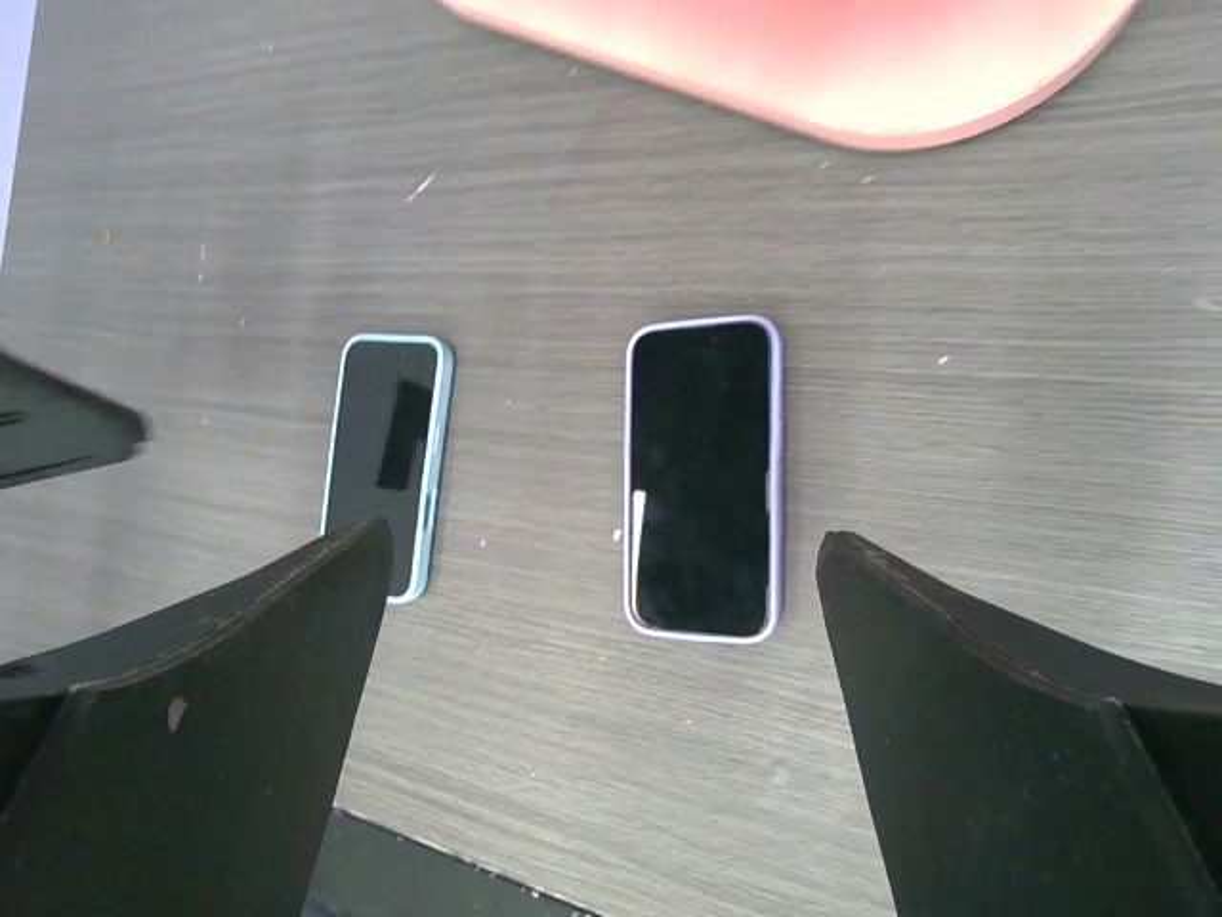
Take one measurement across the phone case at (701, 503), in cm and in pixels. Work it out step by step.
Real span ≈ 15.2 cm
Edges: (700, 640), (704, 317)
Apparent span = √((704 − 700)² + (640 − 317)²) = 323 px
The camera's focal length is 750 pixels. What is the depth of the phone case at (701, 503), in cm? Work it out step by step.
Distance = focal length × real span ÷ apparent span = 750 × 15.2 ÷ 323 = 35.3 cm
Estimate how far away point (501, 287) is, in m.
0.416
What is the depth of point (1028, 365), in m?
0.311
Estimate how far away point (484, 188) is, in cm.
42.5
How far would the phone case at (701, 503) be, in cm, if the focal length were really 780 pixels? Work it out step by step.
Distance = focal length × real span ÷ apparent span = 780 × 15.2 ÷ 323 = 36.7 cm
